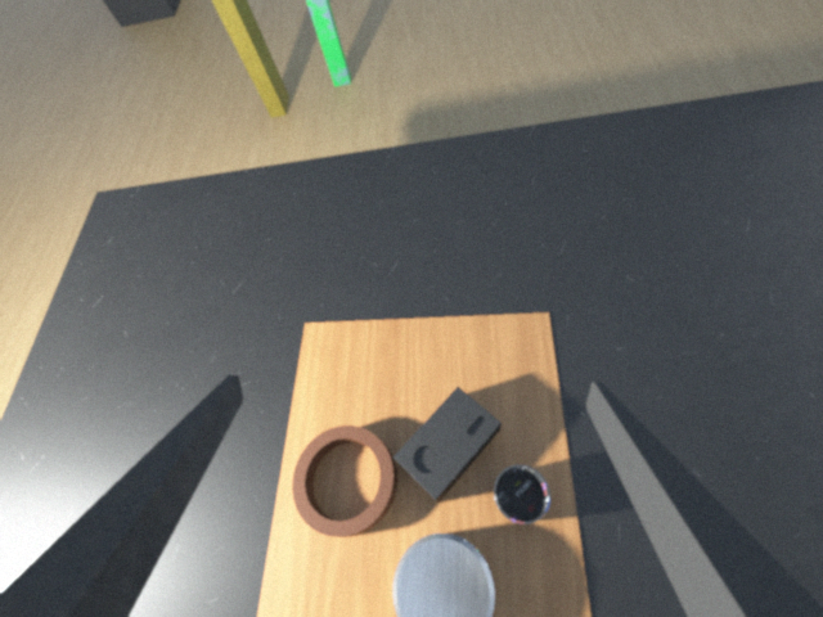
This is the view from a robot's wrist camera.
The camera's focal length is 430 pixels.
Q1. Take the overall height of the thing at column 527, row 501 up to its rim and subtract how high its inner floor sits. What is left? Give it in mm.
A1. 31

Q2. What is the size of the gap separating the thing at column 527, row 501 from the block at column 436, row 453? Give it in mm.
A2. 28

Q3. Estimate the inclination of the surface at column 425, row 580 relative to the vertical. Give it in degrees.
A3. 90

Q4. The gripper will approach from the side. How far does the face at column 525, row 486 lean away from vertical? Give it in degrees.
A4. 90

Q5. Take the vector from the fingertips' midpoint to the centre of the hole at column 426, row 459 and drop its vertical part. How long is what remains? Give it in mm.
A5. 41

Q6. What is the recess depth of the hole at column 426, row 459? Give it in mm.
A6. 4

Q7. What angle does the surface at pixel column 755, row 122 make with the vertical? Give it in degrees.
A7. 90

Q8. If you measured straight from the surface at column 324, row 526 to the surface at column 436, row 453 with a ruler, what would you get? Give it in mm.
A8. 124

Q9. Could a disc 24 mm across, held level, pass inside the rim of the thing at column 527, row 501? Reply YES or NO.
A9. YES

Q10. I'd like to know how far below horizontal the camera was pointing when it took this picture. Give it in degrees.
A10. 60

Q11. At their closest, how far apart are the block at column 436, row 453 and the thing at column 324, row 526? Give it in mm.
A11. 4

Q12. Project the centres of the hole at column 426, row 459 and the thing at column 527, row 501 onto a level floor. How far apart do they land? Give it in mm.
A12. 90

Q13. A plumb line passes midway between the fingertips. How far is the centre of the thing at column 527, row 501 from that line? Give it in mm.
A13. 54

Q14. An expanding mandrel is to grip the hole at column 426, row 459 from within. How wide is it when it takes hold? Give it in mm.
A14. 25

